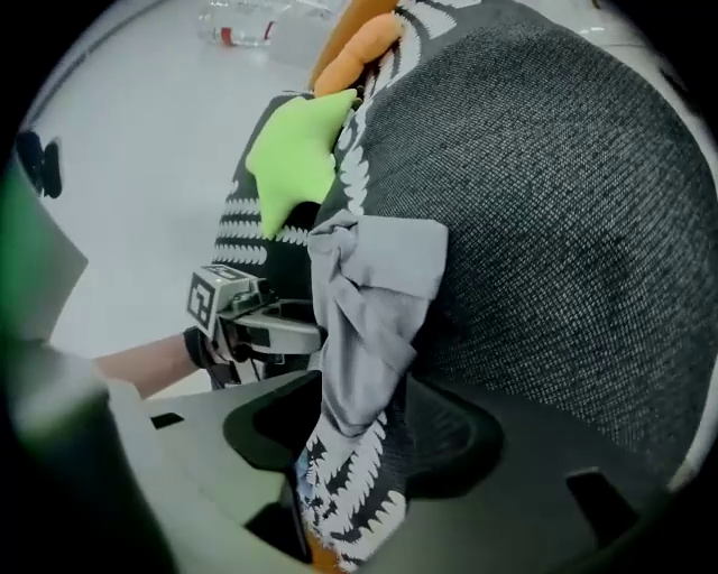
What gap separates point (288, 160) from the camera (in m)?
0.288

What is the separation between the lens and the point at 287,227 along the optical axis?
0.427 m

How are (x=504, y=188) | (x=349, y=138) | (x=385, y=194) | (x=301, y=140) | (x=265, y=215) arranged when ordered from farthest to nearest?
(x=265, y=215)
(x=301, y=140)
(x=349, y=138)
(x=385, y=194)
(x=504, y=188)

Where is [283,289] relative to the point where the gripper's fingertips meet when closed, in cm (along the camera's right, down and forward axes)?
(-19.9, -4.8, 32.1)

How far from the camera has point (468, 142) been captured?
0.257ft

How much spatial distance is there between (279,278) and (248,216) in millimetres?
194

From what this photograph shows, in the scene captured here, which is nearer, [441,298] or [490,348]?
[490,348]

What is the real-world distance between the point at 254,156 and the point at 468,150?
48.3cm

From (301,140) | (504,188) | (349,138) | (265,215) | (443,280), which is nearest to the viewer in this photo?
(504,188)

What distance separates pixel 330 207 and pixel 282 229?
0.237 m

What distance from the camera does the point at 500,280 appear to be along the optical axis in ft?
0.241

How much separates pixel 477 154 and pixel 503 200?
0.118ft

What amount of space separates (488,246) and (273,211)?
43.3 centimetres

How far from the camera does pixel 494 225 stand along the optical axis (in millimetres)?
75

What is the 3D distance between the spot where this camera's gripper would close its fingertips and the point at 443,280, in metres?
0.088

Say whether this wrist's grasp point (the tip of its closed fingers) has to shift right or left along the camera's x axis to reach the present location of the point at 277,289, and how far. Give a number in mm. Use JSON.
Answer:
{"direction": "left", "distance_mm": 213}

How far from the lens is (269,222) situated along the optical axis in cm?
38.5

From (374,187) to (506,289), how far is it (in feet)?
0.497

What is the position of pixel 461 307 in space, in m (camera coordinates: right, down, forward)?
(0.060, 0.012, 0.093)

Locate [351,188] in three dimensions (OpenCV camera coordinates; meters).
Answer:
(-0.012, -0.126, 0.199)

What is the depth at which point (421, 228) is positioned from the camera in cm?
10.2

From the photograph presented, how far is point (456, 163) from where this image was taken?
8.8cm

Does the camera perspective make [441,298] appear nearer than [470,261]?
No

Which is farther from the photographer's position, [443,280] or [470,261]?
[443,280]

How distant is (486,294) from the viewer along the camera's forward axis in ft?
0.264

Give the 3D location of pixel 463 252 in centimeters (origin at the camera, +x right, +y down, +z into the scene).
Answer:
(6.0, -2.1, 9.1)

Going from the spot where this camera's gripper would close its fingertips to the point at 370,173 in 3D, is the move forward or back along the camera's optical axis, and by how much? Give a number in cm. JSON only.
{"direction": "forward", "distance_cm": 5.9}
